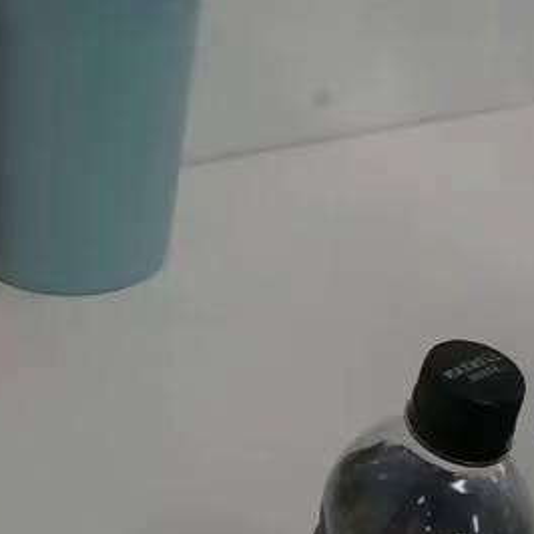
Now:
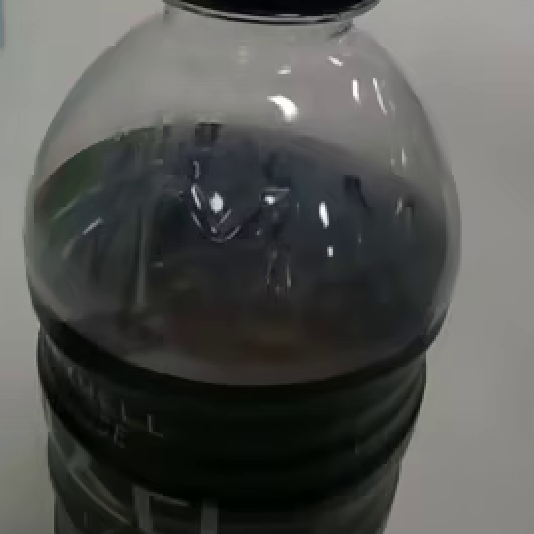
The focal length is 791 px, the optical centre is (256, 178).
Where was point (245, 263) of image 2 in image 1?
out of view
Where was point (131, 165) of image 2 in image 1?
[397, 509]
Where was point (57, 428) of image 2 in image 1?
out of view
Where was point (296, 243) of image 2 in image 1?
out of view
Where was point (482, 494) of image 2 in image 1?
out of view
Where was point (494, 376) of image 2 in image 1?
out of view
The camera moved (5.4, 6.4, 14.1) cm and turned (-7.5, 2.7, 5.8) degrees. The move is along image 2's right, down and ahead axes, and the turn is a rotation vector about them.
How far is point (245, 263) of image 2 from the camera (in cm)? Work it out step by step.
Match in image 1: out of view, so can't triangulate
Depth ≈ 9.9 cm
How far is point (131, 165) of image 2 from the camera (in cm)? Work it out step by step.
Match in image 1: (397, 509)
Lens distortion: small
Corrected for the turn = (397, 509) rotated by (7.5, -2.7, -5.8) degrees = (380, 378)
Parallax in x = 380 - 131 = 249 px
Pixels from centre = 380 - 256 = 124 px
Depth = (focal length · move right - pixels from centre · move ahead) / parallax = (791 · 5.4 - 124 · 14.1) / 249 = (4271.4 - 1748.4) / 249 = 2523 / 249 = 10.1 cm
